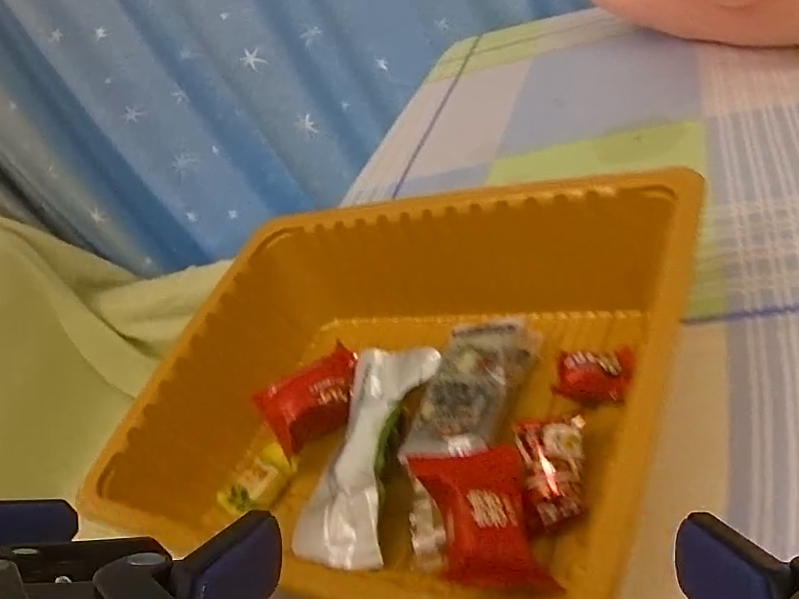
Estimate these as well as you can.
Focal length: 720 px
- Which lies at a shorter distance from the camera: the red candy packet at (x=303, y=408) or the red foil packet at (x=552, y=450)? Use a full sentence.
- Of the red candy packet at (x=303, y=408) and the red foil packet at (x=552, y=450), the camera is closer to the red foil packet.
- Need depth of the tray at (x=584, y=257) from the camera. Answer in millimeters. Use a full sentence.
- From where the picture was taken, the tray at (x=584, y=257) is about 338 mm away.
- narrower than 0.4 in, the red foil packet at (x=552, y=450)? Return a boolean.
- false
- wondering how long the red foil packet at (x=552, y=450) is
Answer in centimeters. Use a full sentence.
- The overall length of the red foil packet at (x=552, y=450) works out to 4.5 cm.
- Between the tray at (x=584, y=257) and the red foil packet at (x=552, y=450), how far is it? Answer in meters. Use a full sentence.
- distance from the red foil packet at (x=552, y=450) to the tray at (x=584, y=257) is roughly 0.102 m
